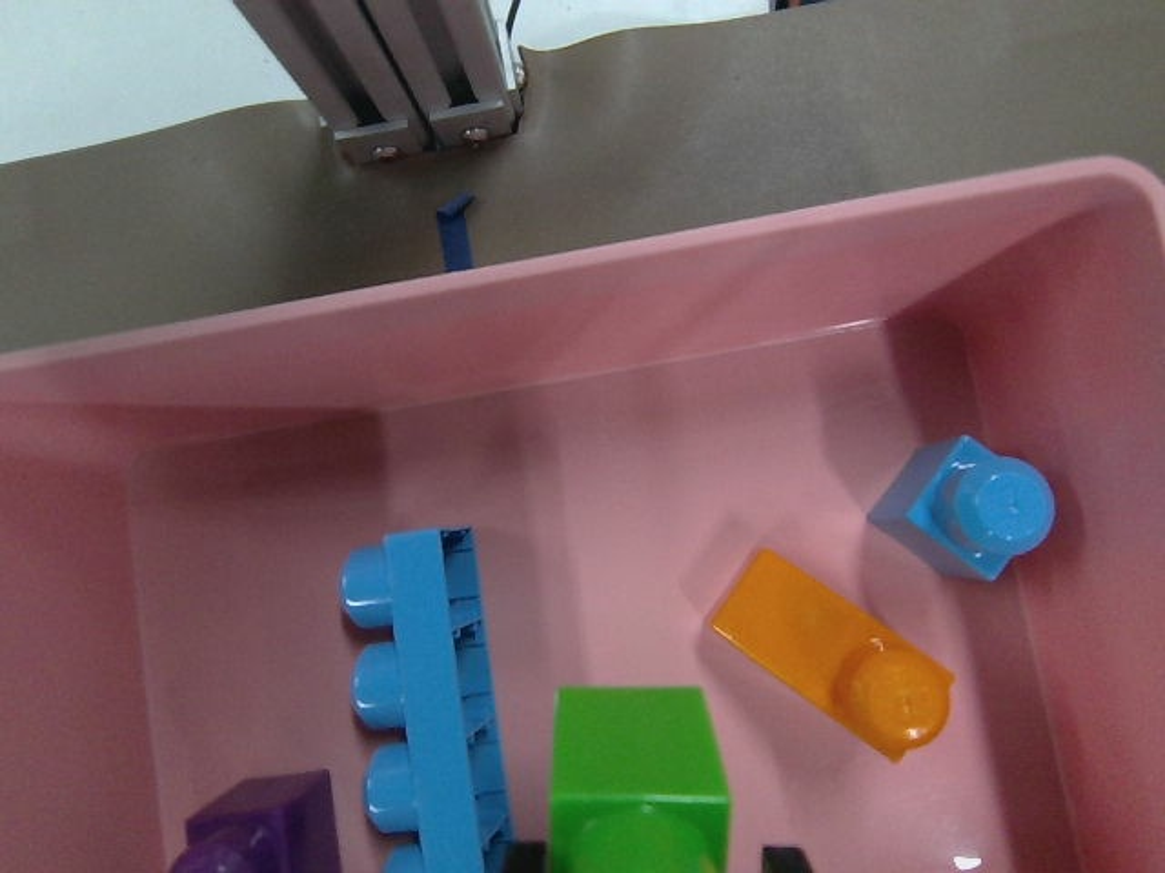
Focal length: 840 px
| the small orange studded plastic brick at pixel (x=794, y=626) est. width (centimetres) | 3.0 |
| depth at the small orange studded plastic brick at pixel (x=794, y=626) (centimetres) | 25.2 |
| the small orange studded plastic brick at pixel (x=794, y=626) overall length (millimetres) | 69 |
